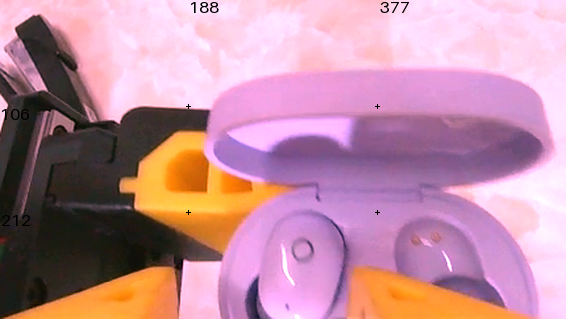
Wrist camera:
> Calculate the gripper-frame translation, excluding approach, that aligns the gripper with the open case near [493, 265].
Right 0.042 m / up 0.004 m.
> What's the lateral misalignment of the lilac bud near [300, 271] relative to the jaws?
Right 0.007 m.
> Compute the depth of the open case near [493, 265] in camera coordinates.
Approximately 0.094 m.
